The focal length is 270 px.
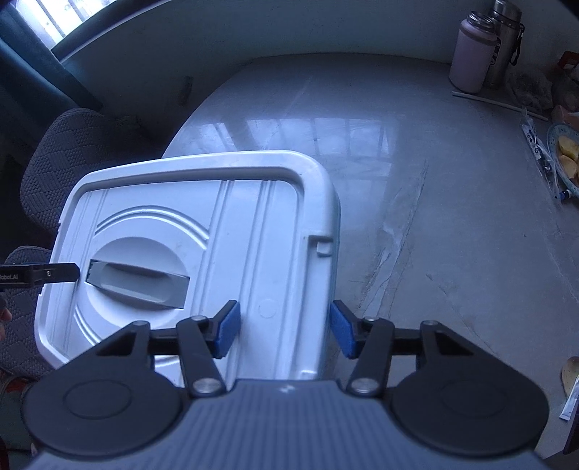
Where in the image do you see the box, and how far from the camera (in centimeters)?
(217, 224), 17.8 centimeters

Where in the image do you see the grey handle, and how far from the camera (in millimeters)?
[138,280], 176 millimeters

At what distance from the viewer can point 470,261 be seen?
1.034 ft

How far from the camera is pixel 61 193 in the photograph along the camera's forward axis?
543mm

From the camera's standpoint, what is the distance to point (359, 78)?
1.569 feet

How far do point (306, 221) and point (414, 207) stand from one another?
0.268 m

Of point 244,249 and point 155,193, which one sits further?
point 155,193

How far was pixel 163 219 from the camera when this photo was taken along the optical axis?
0.191 metres

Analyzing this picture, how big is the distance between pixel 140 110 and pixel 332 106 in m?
0.715

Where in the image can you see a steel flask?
[505, 40]

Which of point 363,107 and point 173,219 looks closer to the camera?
point 173,219

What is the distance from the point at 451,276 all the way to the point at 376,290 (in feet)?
0.357

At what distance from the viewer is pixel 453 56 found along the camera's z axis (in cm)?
43.4

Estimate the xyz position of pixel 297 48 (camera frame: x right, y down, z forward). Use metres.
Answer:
(0.020, -0.479, 0.537)

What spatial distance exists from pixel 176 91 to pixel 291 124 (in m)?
0.501

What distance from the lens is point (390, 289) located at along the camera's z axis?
0.325 m

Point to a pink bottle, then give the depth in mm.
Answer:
[472,54], 337 mm

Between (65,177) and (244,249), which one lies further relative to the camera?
(65,177)

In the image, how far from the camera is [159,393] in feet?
0.166

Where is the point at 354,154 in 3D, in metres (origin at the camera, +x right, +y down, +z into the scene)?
(0.105, -0.143, 0.408)

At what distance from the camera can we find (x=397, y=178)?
380 millimetres
